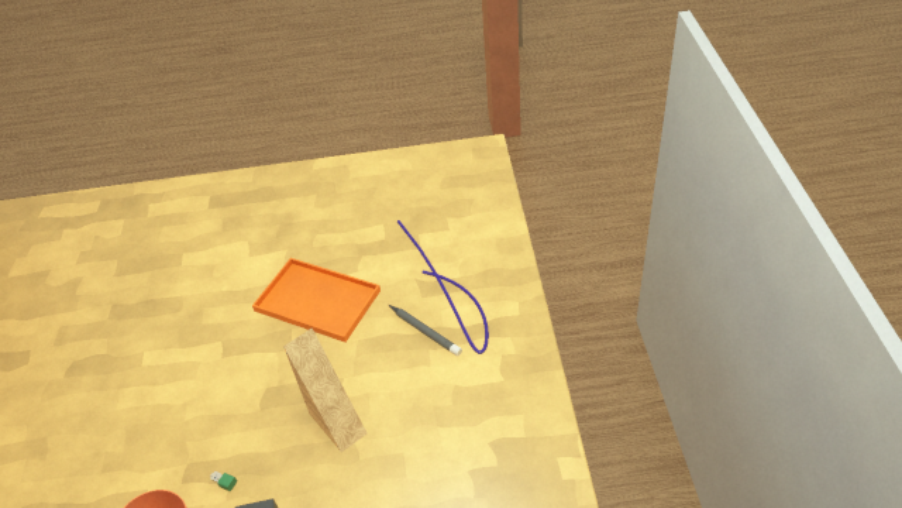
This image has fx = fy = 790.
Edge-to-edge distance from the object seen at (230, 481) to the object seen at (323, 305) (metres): 0.254
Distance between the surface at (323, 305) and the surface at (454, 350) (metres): 0.234
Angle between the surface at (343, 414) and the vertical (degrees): 27
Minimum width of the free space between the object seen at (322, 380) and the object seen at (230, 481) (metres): 0.127
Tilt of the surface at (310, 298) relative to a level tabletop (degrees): 0
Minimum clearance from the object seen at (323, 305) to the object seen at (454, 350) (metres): 0.028
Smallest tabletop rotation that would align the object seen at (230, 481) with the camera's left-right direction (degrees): 25
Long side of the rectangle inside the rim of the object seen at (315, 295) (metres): 0.163
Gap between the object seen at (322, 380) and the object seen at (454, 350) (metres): 0.159
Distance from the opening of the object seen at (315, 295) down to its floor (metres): 0.011
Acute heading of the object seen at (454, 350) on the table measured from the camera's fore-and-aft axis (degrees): 43
